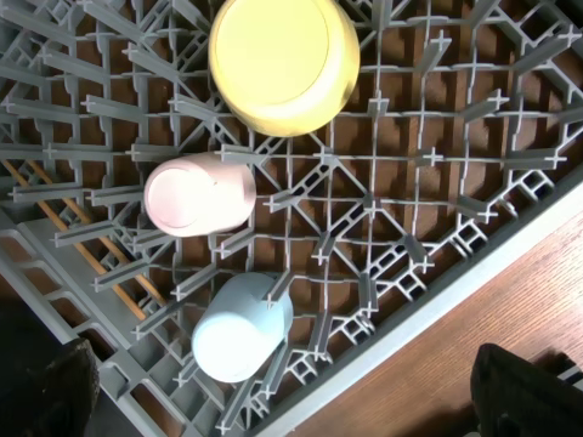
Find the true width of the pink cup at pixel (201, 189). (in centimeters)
around 6.0 centimeters
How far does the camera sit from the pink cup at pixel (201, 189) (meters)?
around 0.288 meters
